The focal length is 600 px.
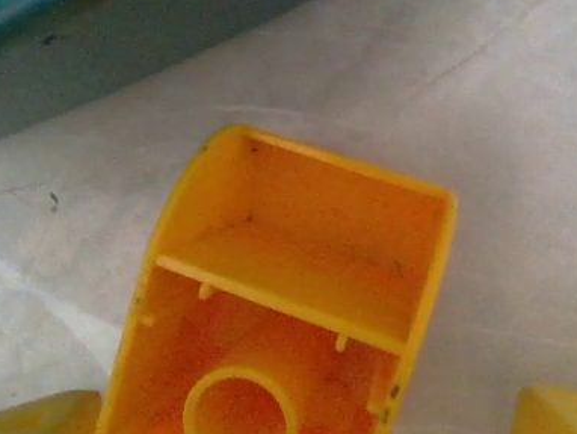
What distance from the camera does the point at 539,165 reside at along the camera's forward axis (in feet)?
0.316

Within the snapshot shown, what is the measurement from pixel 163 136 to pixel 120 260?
0.025 metres

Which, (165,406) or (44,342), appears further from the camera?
(44,342)

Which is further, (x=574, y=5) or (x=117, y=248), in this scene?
(x=117, y=248)

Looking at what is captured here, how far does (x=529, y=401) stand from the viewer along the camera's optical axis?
0.290ft

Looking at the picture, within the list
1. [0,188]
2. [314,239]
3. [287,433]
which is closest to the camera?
[287,433]

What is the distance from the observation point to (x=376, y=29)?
10.0 cm

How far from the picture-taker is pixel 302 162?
0.298 feet

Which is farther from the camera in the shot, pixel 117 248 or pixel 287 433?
pixel 117 248

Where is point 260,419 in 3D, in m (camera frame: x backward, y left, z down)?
(-0.083, 0.004, 0.028)

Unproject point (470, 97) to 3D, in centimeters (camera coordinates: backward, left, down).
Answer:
(-9.8, -3.0, -2.0)

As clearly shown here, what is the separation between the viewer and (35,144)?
116mm

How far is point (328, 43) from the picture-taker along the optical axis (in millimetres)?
102

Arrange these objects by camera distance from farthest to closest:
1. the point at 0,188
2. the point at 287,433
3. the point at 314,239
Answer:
the point at 0,188, the point at 314,239, the point at 287,433

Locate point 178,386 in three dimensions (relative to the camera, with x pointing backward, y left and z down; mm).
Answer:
(-90, 16, 25)

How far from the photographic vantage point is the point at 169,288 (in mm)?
76

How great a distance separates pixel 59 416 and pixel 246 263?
0.108 ft

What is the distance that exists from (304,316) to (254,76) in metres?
0.051

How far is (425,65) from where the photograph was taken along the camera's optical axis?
0.099m

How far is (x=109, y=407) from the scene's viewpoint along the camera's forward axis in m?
0.074

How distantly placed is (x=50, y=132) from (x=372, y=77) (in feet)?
0.205

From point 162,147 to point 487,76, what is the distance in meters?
0.059

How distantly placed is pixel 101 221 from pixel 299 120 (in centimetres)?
4.3
